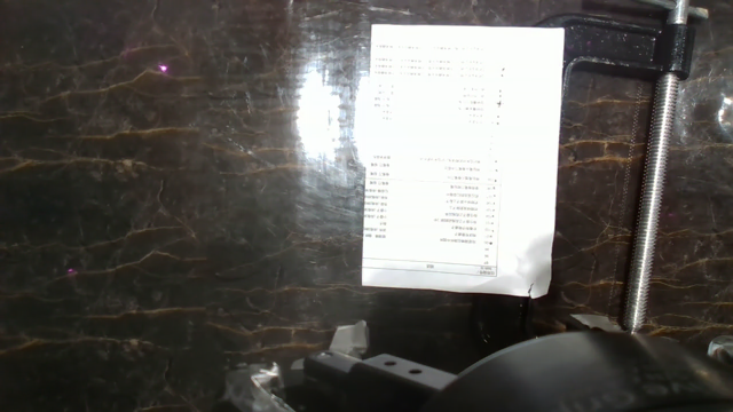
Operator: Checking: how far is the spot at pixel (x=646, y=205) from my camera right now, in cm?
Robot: 40.6 cm
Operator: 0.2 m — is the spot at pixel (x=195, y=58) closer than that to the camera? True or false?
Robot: false
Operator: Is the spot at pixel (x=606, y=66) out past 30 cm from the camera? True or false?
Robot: true
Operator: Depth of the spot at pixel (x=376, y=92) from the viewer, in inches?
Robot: 16.4 in
